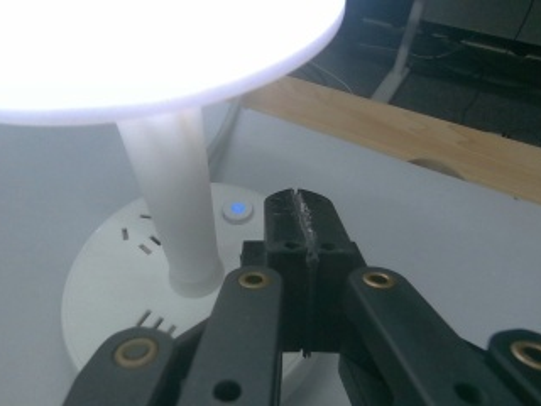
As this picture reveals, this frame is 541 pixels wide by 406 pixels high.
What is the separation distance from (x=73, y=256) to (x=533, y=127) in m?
1.684

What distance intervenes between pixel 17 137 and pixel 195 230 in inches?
8.62

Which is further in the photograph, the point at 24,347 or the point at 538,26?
the point at 538,26

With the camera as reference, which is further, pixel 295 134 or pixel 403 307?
pixel 295 134

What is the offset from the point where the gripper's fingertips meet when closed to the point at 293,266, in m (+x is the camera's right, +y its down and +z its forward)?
(0.000, 0.007, -0.034)

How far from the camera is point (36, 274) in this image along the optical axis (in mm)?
189

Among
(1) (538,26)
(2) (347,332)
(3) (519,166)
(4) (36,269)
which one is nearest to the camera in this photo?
(2) (347,332)

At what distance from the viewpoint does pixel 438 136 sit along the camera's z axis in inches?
12.65

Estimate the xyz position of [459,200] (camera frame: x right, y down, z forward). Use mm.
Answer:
(121, -2, 240)

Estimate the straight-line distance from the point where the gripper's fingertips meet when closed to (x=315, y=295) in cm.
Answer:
3.6

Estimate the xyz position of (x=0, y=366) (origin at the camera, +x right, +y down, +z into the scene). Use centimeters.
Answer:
(-11.9, 7.2, 15.8)

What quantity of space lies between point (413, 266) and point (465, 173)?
12.7 cm

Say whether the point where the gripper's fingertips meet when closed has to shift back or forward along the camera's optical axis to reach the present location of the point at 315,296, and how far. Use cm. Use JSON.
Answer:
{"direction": "back", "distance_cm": 3.3}

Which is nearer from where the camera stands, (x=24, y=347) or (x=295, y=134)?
(x=24, y=347)

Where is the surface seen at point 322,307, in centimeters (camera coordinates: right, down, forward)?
(1.1, 2.2, 8.0)

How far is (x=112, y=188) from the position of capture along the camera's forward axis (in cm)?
23.2

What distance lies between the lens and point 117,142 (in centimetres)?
26.3

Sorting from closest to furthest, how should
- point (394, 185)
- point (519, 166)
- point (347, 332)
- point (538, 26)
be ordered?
point (347, 332)
point (394, 185)
point (519, 166)
point (538, 26)

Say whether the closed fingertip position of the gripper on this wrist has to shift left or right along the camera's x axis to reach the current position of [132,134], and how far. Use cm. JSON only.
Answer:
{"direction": "left", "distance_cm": 4.0}

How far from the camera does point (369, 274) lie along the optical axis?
7.4cm

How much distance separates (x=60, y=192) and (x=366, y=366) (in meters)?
0.223

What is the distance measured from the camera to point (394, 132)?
0.322 metres

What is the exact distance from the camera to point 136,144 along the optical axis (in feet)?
0.308

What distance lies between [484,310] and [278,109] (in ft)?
0.751

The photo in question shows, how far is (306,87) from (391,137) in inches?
4.00

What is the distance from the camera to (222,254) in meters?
0.168

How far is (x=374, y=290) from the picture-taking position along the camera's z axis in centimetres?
6.9
